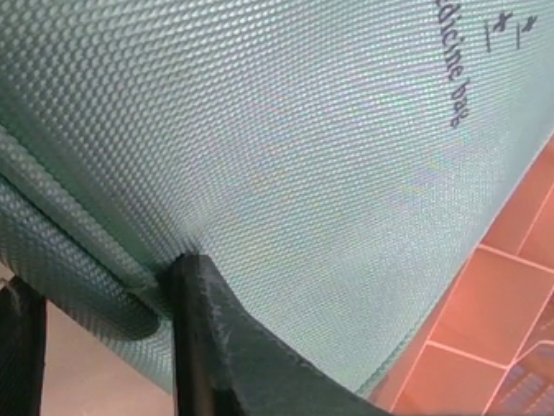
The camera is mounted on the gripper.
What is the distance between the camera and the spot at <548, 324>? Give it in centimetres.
It's about 69.8 centimetres away.
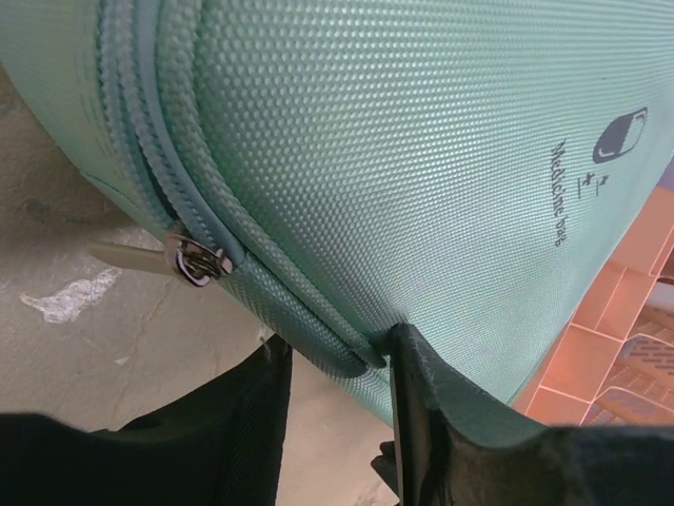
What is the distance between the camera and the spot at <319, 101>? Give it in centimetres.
It's about 9.7 centimetres away.
